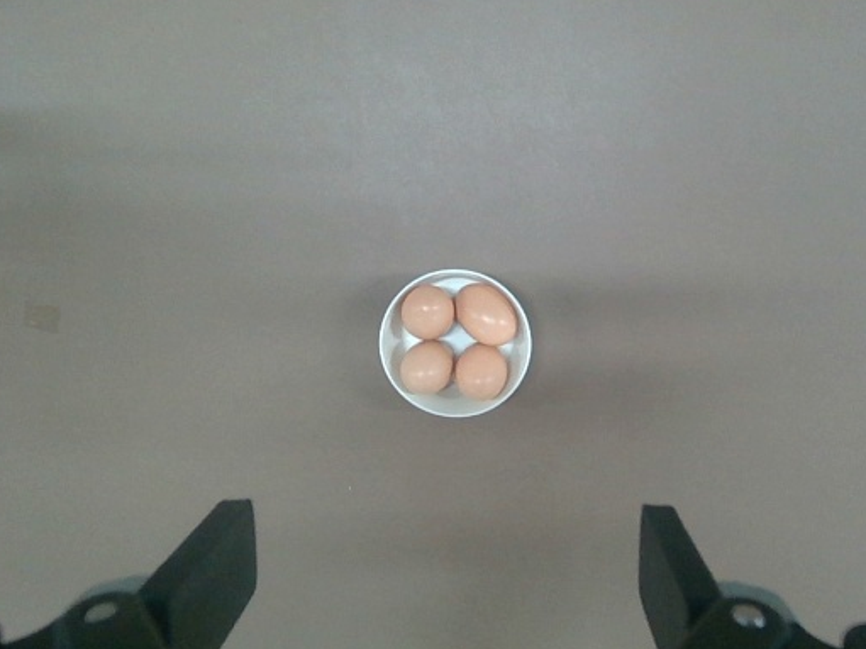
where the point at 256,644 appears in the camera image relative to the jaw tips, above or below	Below
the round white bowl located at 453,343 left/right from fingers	Left: 2.2cm
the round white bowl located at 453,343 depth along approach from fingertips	38.4cm
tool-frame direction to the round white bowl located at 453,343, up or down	Down
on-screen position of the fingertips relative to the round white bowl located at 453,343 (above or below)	Below
